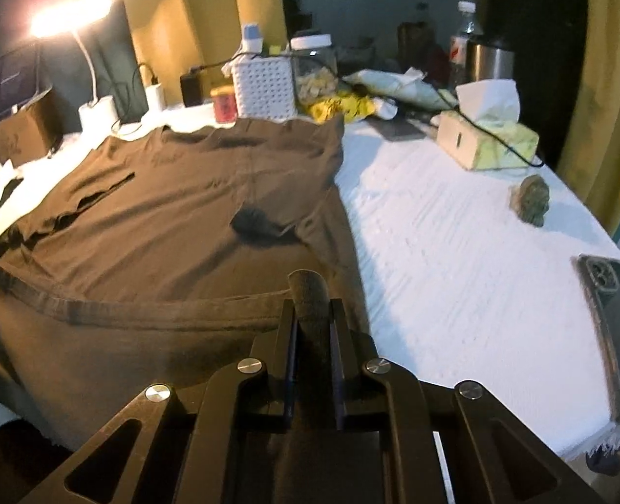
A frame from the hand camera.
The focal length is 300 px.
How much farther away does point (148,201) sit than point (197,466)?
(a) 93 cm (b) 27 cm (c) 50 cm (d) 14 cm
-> b
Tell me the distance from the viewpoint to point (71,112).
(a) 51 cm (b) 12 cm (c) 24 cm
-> a
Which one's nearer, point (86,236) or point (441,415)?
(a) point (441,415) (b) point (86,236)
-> a
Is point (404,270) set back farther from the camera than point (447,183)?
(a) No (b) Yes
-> a
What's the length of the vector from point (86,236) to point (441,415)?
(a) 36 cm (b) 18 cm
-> a
